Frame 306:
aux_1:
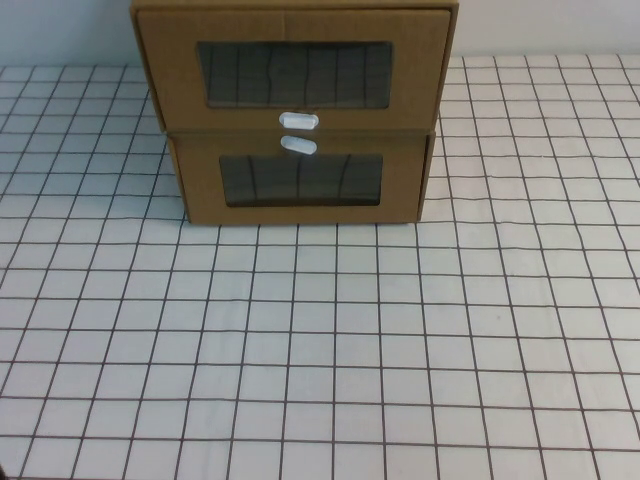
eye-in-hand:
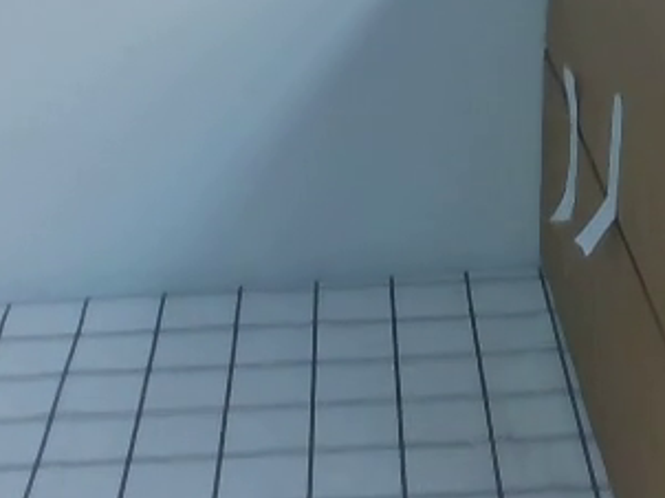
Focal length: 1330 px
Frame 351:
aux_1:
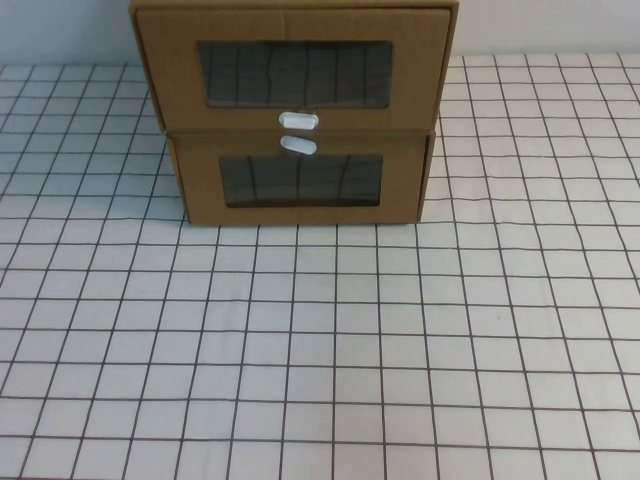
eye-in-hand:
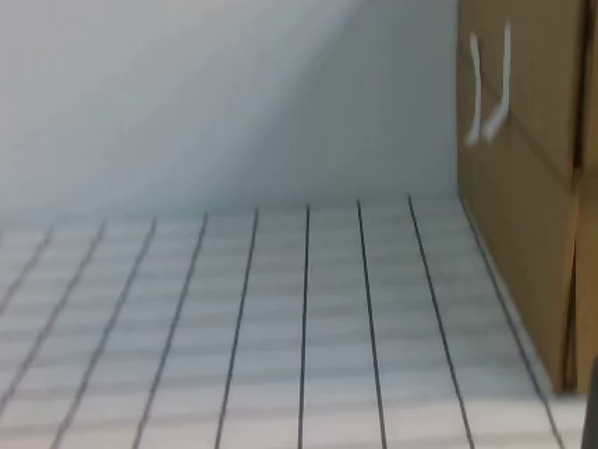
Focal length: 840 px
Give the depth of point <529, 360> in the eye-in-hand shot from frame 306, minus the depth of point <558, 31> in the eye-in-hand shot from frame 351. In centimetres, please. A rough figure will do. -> 34 centimetres
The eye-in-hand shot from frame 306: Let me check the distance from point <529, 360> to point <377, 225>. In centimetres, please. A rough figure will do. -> ~13 centimetres
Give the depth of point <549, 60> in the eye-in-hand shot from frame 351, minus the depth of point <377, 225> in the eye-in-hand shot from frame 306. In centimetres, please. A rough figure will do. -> -36 centimetres
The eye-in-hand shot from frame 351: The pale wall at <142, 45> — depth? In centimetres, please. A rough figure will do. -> ~72 centimetres
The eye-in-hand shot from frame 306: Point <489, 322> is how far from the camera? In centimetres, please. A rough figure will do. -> ~80 centimetres
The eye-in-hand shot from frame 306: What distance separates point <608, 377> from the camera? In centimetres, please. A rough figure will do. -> ~63 centimetres
